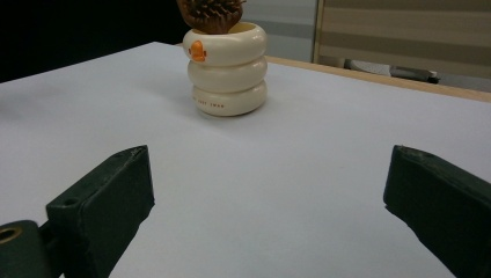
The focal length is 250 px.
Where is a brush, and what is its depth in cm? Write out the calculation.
Pixel: (210, 13)
Endpoints: (183, 17), (241, 17)
Span in the image = 241 - 183 = 58 px
True span ≈ 7.1 cm
Depth = focal length × true span / span in the image = 250 × 7.1 / 58 = 30.6 cm
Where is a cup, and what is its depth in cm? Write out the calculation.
Pixel: (227, 68)
Endpoints: (223, 33), (235, 115)
Span in the image = √((235 - 223)² + (115 - 33)²) = 83 px
True span ≈ 9.5 cm
Depth = focal length × true span / span in the image = 250 × 9.5 / 83 = 28.6 cm
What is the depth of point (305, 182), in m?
0.222
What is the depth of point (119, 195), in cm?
7.0
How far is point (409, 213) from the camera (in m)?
0.082
